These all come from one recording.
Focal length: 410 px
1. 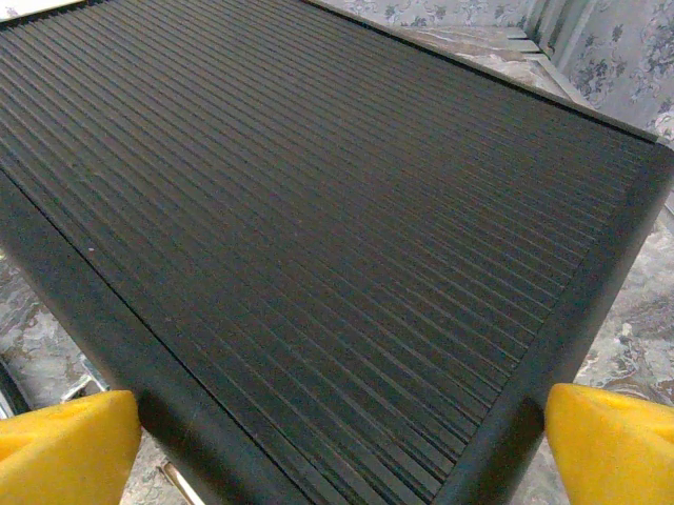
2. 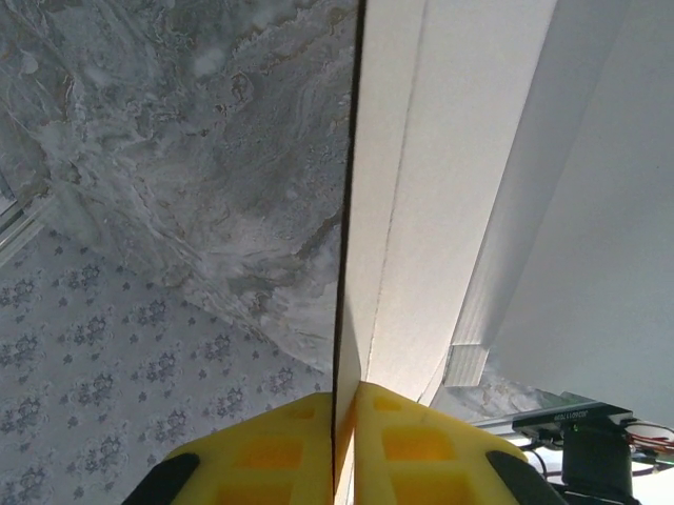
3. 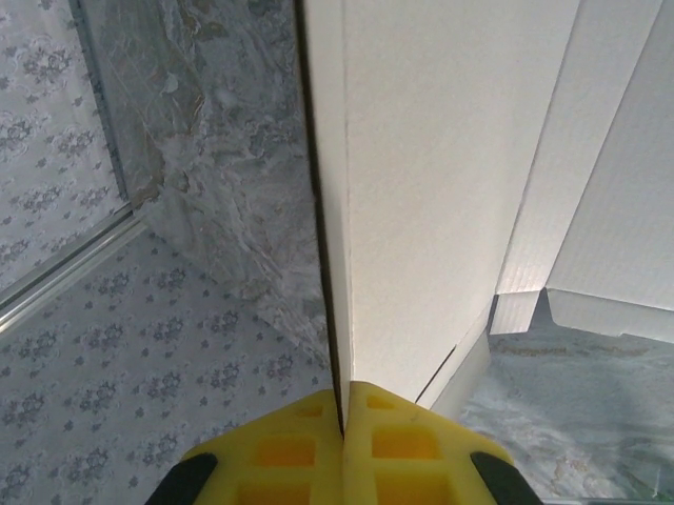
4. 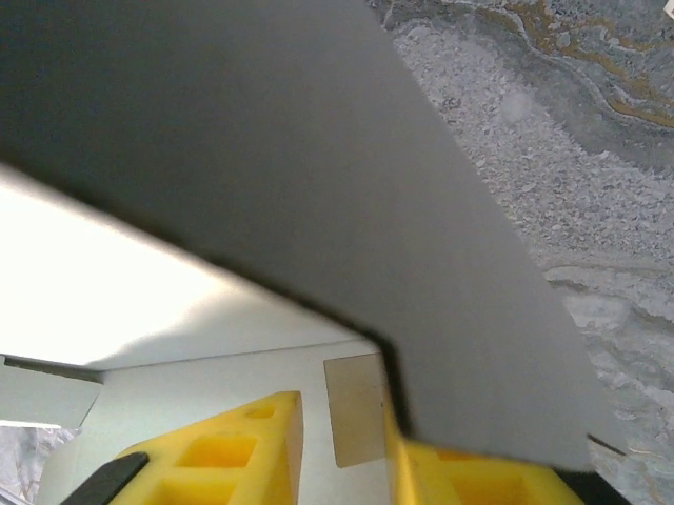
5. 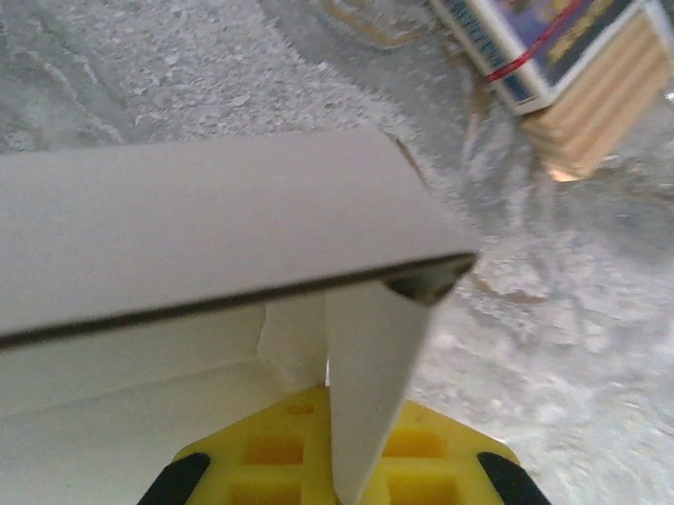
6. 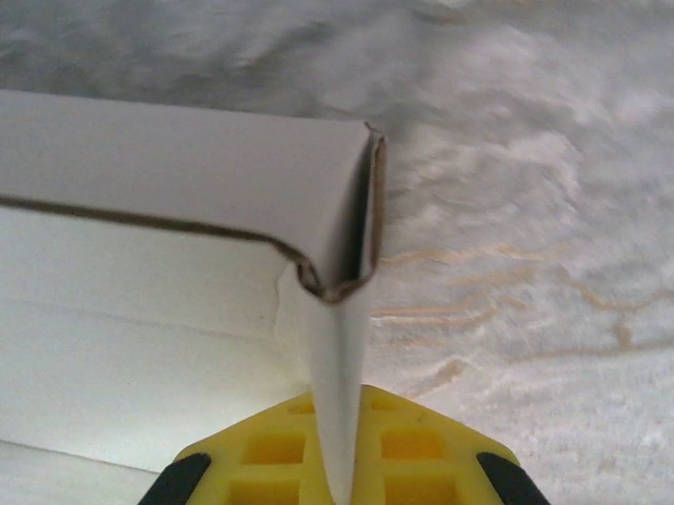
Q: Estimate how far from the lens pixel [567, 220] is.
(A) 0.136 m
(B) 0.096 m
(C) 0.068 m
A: (B) 0.096 m
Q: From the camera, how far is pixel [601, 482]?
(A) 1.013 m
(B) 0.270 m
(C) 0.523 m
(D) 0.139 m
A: (D) 0.139 m
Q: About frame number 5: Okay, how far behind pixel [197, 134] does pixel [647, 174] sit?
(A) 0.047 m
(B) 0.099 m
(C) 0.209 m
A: (A) 0.047 m
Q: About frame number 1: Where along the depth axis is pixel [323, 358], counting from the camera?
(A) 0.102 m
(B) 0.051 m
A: (A) 0.102 m
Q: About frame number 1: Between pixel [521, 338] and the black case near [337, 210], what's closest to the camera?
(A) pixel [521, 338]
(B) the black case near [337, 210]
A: (A) pixel [521, 338]
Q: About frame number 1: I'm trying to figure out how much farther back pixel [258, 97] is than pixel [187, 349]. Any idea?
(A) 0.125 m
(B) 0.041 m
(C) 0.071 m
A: (C) 0.071 m
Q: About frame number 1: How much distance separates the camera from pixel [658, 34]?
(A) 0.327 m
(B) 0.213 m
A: (A) 0.327 m
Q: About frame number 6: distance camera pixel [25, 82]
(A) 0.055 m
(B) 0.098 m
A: (B) 0.098 m
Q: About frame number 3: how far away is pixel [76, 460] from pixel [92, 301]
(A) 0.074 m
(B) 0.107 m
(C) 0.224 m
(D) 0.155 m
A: (C) 0.224 m
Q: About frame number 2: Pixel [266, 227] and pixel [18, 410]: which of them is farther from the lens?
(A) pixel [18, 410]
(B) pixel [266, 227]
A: (A) pixel [18, 410]
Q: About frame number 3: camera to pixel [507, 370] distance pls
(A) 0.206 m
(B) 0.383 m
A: (B) 0.383 m
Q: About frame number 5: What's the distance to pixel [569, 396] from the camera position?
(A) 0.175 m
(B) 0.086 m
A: (A) 0.175 m
